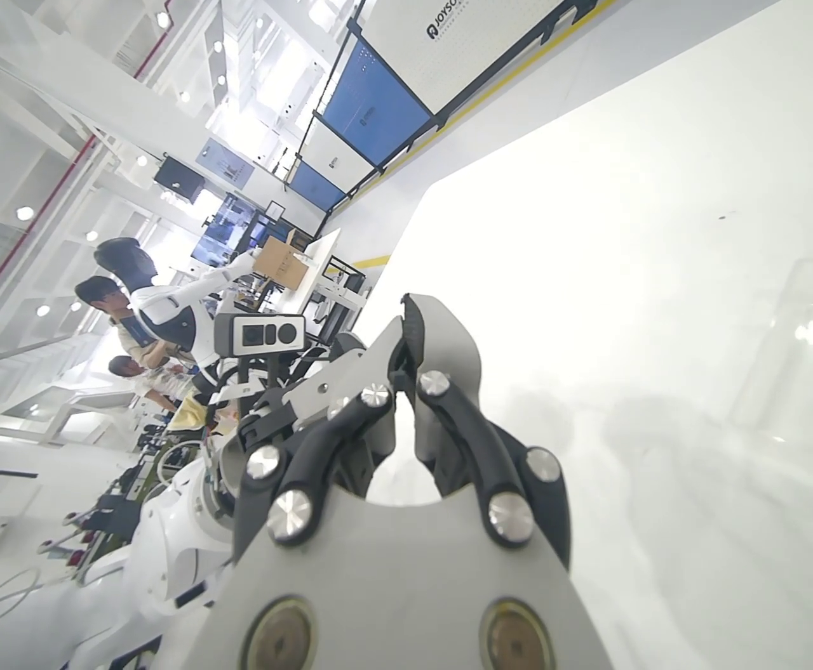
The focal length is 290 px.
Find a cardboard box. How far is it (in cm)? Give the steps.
Pixel: (275, 261)
Endpoints: (273, 280), (291, 246)
Size in pixels = sqrt((291 - 273)**2 + (280 - 246)**2) = 38 px
Physical size ~ 22.4 cm
Distance from the camera = focal length * physical size / size in pixels = 290 * 22.4 / 38 = 170.9 cm
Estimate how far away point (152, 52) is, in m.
3.602
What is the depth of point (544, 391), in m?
0.256
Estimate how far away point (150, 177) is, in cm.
411.5
